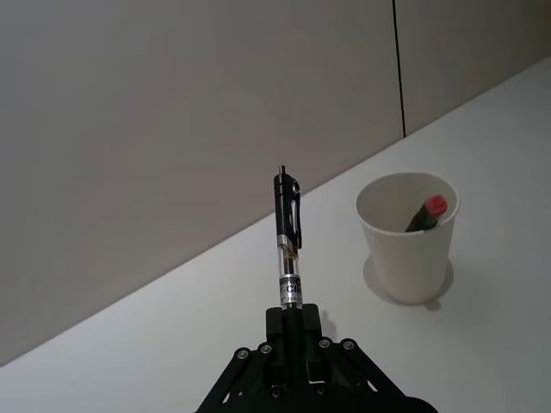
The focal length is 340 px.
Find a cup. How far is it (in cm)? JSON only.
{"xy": [405, 259], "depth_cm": 29.9}
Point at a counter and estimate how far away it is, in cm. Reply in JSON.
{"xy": [491, 345], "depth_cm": 29.1}
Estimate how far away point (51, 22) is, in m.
0.310
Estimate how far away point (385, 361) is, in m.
0.300
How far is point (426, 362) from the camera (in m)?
0.291
